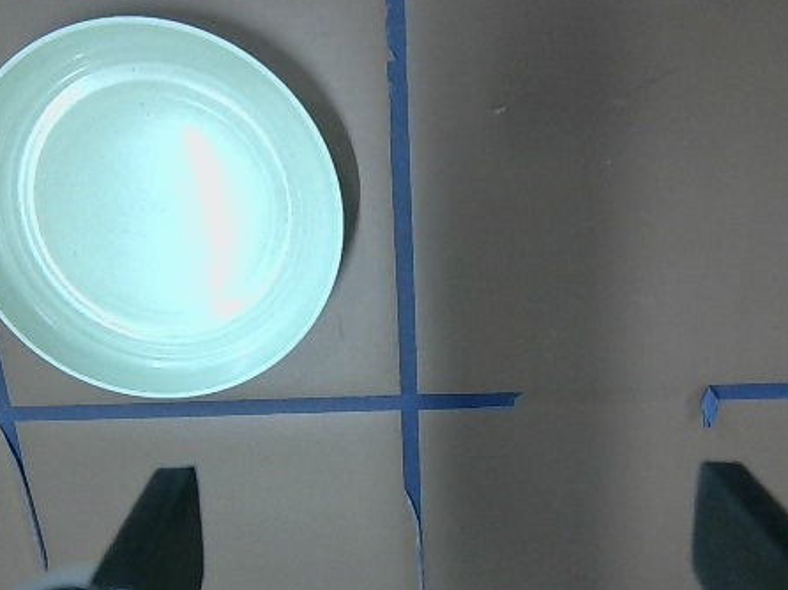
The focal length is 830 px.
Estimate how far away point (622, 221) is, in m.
0.437
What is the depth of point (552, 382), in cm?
47.1
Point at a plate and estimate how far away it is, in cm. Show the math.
Pixel: (147, 196)
Edge pixels: (6, 66), (288, 348)
Span in pixels = √((288 - 6)² + (348 - 66)²) = 399 px
Real span ≈ 19.6 cm
Depth = focal length × real span / span in pixels = 830 × 19.6 / 399 = 40.8 cm
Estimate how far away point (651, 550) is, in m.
0.508
